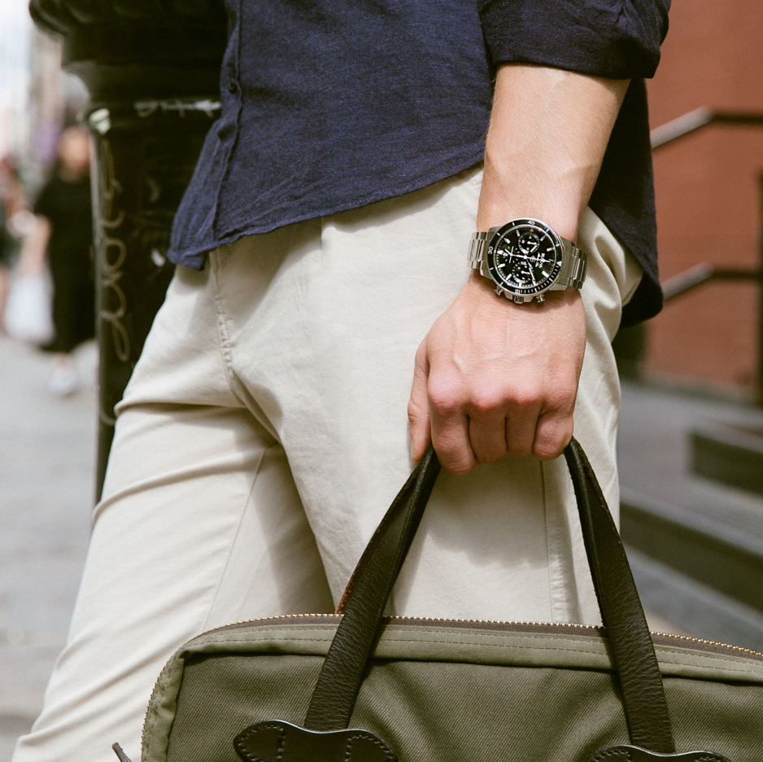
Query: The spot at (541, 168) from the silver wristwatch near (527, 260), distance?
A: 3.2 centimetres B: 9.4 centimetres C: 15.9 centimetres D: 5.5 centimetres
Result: D
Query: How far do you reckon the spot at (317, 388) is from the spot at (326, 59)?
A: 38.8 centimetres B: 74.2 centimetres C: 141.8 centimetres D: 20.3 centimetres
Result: D
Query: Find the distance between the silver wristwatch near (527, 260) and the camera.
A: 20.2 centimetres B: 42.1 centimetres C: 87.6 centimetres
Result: C
